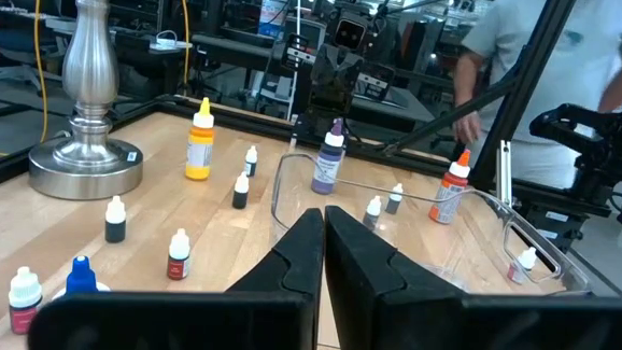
Suppose the picture is reflected across a vertical line. Would the purple bottle at <330, 148> then sit to the left or right of the small bottle at <25, 295>?
left
Viewing this image upside down (turned, not mirrored), which side of the purple bottle at <330, 148> is the small bottle at <25, 295> on, right or left?
right
If the robot collected items in top-down order as shown in the photo, which of the purple bottle at <330, 148> or the small bottle at <25, 295> would be collected earlier?
the purple bottle
